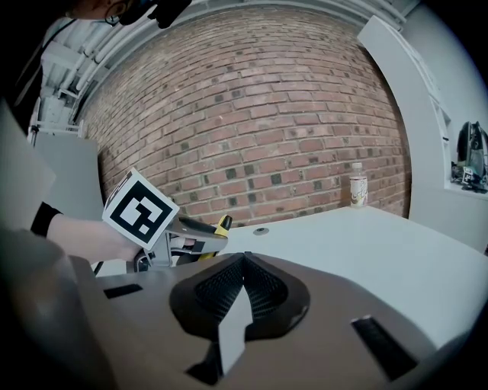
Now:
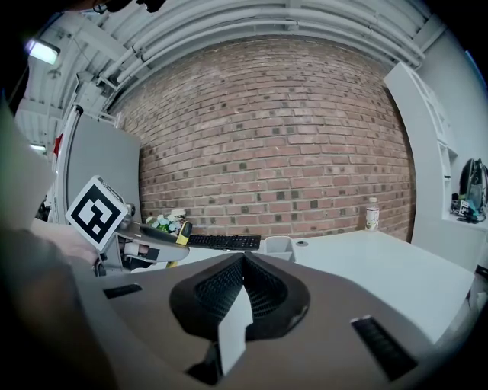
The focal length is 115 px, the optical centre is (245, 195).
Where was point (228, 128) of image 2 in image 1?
[168, 108]
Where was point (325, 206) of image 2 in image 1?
[293, 180]
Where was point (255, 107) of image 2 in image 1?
[196, 79]
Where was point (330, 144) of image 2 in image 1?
[290, 102]
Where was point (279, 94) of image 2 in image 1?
[224, 59]
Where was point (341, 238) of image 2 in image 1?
[321, 218]
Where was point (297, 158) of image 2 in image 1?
[247, 124]
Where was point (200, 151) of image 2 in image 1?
[145, 140]
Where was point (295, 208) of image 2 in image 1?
[252, 186]
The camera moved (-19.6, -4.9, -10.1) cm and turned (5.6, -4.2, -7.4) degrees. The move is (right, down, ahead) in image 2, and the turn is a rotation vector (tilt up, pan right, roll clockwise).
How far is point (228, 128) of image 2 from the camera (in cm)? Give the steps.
In image 1: (168, 108)
Lens distortion: too large to triangulate
Depth ≈ 60.1 cm
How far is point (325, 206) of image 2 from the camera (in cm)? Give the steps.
In image 1: (293, 180)
Lens distortion: too large to triangulate
Depth ≈ 53.4 cm
